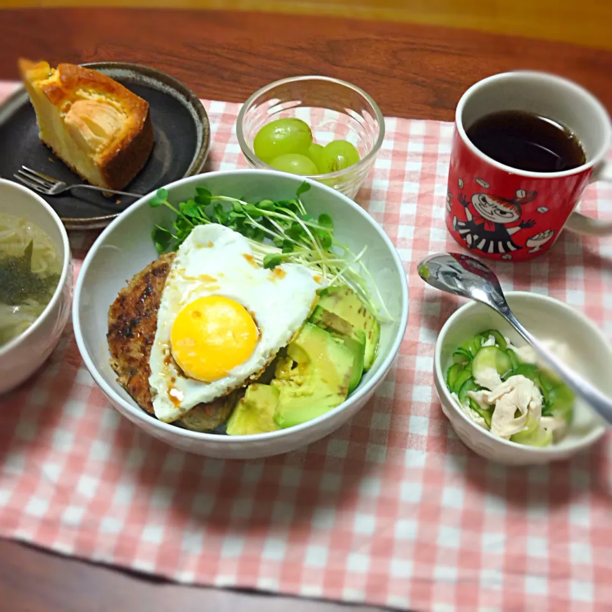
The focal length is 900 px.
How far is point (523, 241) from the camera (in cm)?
52.1
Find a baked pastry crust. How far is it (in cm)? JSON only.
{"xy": [90, 121], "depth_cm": 56.4}
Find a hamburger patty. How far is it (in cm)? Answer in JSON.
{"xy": [141, 341], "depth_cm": 48.1}
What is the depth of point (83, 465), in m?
0.483
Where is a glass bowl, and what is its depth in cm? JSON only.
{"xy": [322, 120], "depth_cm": 60.3}
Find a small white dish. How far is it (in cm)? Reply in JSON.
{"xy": [141, 251], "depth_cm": 52.2}
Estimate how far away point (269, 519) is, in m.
0.465
